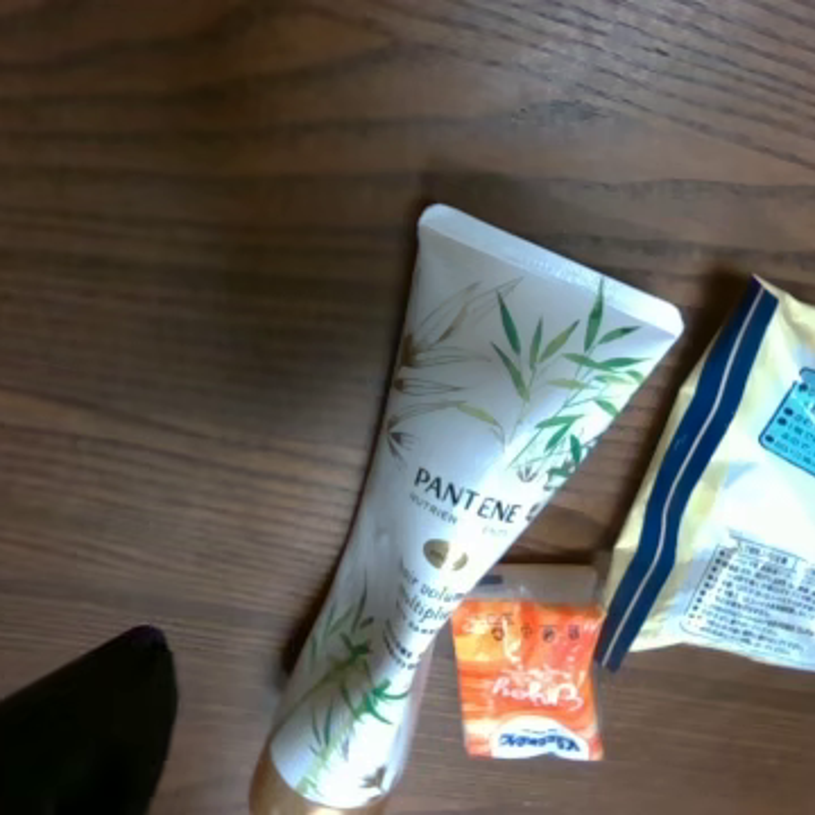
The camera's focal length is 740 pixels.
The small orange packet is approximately 4 cm in width.
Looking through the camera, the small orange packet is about 24 cm away.
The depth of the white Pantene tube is 20 cm.
